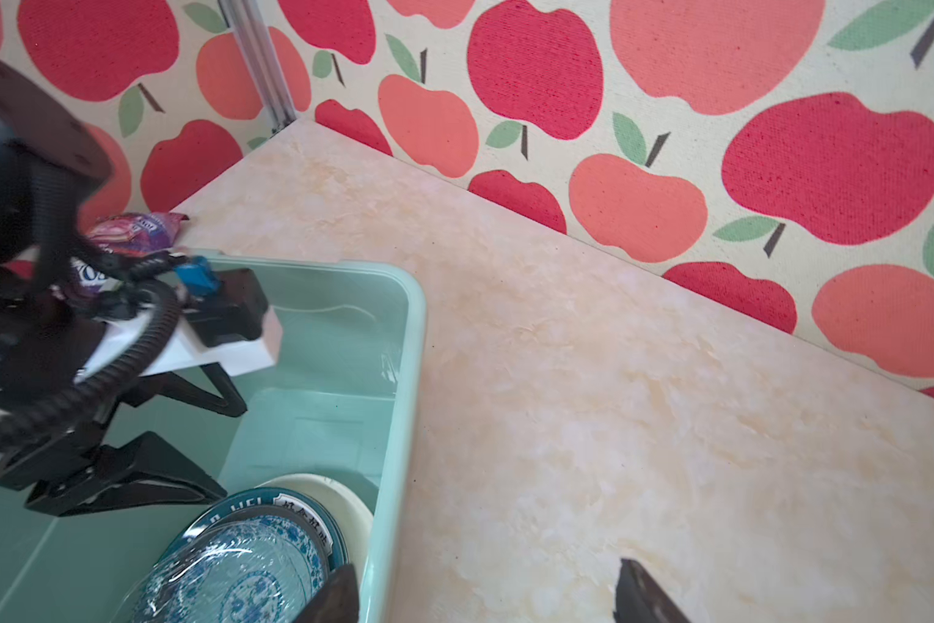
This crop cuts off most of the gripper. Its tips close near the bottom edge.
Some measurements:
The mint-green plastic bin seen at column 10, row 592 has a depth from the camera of 26.7 centimetres.
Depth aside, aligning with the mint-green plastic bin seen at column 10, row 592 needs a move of 30.9 centimetres to the left and 16.0 centimetres down.
